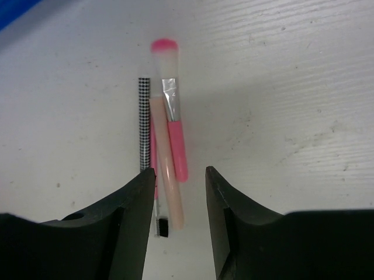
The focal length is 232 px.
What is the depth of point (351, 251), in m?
0.030
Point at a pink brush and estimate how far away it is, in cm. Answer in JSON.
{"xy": [177, 142], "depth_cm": 20.5}
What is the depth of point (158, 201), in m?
0.235
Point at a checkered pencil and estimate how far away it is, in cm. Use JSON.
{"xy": [144, 123], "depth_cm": 20.8}
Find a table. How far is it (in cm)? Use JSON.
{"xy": [280, 87], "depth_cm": 17.4}
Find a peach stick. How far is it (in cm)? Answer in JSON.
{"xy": [164, 160], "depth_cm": 21.4}
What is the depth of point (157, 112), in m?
0.201
